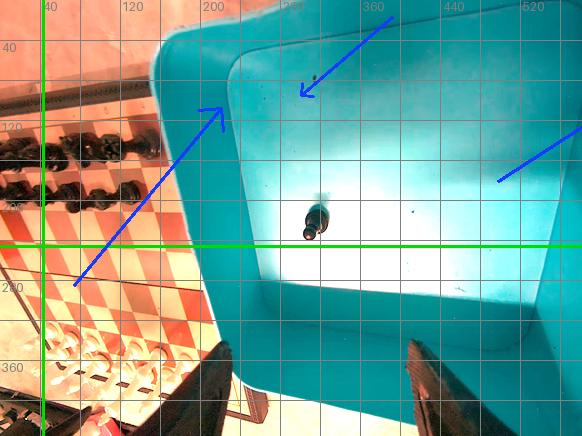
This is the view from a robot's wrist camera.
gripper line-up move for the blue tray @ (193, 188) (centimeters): left by 6.2, up by 4.3
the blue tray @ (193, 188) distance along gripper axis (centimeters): 5.6
